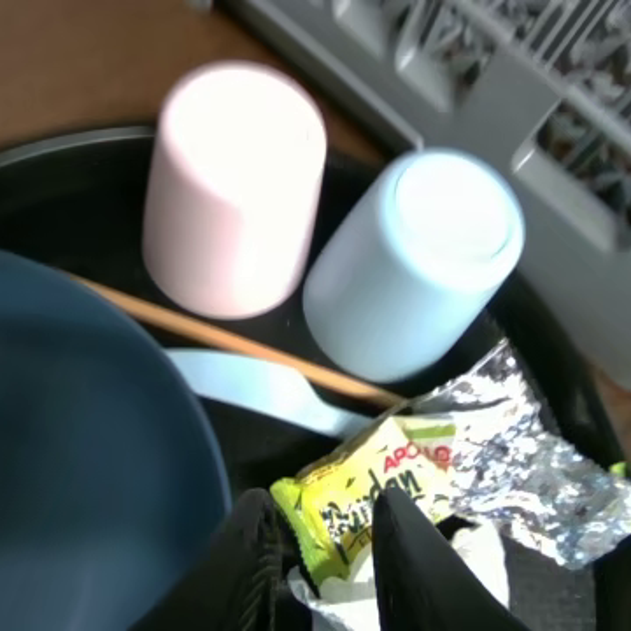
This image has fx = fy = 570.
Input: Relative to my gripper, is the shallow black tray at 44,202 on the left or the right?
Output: left
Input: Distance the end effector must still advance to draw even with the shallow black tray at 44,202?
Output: 0.177 m
